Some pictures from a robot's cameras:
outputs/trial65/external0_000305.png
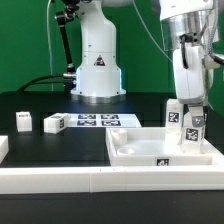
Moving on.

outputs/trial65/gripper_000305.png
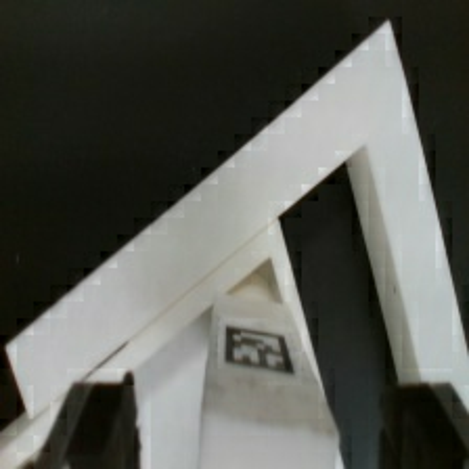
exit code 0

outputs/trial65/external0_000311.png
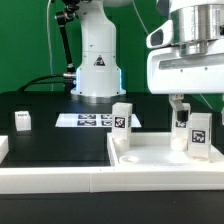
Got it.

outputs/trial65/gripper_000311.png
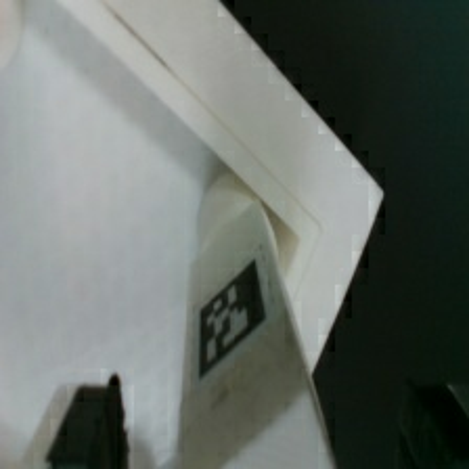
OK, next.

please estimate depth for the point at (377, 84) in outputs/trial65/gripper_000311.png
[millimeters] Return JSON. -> {"answer_mm": 166}
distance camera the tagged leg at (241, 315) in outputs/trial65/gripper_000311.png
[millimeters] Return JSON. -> {"answer_mm": 93}
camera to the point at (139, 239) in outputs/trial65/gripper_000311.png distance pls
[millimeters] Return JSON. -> {"answer_mm": 158}
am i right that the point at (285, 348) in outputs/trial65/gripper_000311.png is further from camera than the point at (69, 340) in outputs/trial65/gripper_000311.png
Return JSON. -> {"answer": false}
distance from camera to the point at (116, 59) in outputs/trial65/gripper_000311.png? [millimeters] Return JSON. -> {"answer_mm": 141}
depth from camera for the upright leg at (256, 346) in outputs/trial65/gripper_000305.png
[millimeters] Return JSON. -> {"answer_mm": 86}
